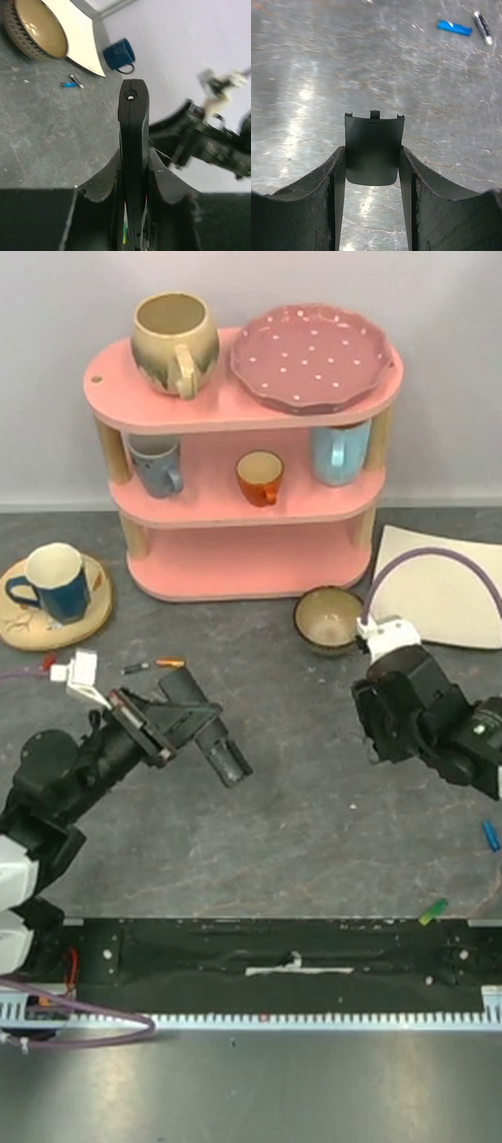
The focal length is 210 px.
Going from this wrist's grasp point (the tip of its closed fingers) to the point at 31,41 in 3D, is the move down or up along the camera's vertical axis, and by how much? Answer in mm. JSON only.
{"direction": "up", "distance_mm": 145}

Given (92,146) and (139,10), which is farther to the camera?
(139,10)

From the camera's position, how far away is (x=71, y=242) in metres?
0.038

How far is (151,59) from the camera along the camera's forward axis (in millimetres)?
815

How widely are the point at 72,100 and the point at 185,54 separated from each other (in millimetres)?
512

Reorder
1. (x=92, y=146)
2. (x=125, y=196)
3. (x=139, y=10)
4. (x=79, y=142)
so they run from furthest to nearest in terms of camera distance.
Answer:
(x=139, y=10) → (x=92, y=146) → (x=79, y=142) → (x=125, y=196)

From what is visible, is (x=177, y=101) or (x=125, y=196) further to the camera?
(x=177, y=101)

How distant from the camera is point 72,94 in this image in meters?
0.467

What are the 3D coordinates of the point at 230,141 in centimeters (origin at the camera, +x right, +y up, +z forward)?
(16.0, -2.4, 30.0)

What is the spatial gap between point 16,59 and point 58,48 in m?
0.075

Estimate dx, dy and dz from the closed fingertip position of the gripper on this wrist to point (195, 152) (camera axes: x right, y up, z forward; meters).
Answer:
(0.099, -0.021, 0.156)

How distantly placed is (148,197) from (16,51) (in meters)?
0.361

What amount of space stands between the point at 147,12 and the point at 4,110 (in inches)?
28.06

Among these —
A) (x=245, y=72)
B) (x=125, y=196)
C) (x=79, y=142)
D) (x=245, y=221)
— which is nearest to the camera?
(x=245, y=221)

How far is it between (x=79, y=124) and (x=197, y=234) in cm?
43.5

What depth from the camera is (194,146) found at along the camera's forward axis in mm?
296

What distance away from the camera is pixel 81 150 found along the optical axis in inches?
16.83

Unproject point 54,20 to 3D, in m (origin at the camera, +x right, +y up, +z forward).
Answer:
(-0.131, 0.196, 0.388)

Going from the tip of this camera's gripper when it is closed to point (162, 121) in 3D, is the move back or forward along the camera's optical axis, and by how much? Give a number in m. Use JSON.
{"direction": "forward", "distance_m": 0.201}

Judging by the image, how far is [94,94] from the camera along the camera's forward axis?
0.561 m

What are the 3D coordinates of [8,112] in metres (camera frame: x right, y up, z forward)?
(-0.168, 0.019, 0.305)

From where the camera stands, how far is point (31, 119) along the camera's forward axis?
1.110 feet

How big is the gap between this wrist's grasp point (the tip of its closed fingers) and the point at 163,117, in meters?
0.682

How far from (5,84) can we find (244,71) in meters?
0.730

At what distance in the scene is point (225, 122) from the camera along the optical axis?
741 millimetres

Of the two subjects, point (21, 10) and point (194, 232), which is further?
point (21, 10)

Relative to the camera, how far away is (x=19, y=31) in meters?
0.309
